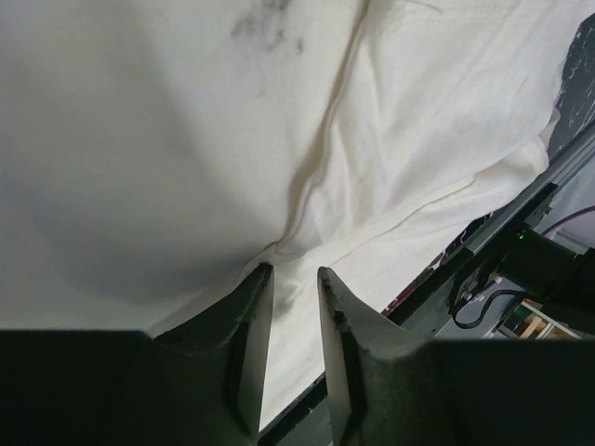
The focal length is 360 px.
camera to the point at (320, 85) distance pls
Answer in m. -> Estimated at 0.110 m.
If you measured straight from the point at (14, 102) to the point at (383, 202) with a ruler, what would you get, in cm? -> ~12.5 cm
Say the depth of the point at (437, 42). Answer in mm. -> The depth is 124 mm.
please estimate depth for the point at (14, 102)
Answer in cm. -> Close to 7.2 cm.
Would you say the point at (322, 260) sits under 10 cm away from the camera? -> no
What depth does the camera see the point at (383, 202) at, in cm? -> That's 15.4 cm.
